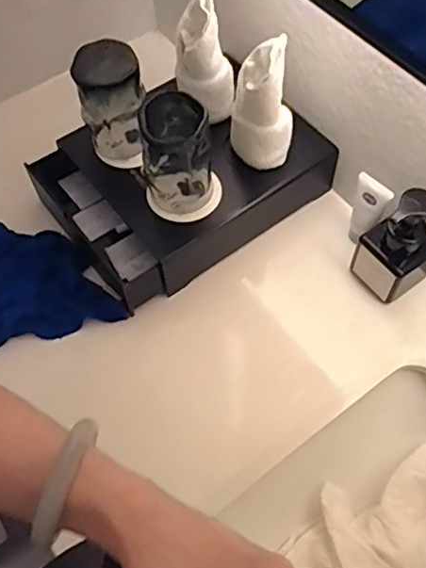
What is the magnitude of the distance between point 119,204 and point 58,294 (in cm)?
13.6

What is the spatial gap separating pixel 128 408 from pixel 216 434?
0.336 feet

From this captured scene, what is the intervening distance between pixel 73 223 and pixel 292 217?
0.887 feet

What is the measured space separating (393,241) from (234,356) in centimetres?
21.7

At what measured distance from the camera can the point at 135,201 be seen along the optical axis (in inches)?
26.87

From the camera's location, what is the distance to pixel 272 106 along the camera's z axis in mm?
595

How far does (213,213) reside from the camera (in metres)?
0.634

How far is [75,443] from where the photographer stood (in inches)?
11.29

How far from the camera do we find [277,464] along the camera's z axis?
0.575 meters

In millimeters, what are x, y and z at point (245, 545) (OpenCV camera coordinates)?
(16, 131, 278)

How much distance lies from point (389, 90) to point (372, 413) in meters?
0.343

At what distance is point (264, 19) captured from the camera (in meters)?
0.650

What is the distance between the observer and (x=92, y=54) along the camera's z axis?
614 mm

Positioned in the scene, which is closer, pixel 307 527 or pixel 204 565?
pixel 204 565

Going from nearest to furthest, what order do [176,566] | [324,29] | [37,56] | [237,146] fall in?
[176,566] < [324,29] < [237,146] < [37,56]

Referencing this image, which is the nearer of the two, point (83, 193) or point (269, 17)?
point (269, 17)

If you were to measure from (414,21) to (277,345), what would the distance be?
0.613 metres

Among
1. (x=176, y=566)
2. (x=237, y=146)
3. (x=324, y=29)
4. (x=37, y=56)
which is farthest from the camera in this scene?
(x=37, y=56)

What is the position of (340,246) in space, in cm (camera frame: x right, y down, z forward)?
(15.8, -4.6, 69.5)

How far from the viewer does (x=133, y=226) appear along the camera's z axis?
67.9cm

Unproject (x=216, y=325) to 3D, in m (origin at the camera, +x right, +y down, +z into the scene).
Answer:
(0.004, 0.049, 0.657)

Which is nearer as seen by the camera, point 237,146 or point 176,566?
point 176,566

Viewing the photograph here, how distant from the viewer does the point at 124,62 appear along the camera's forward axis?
604 mm
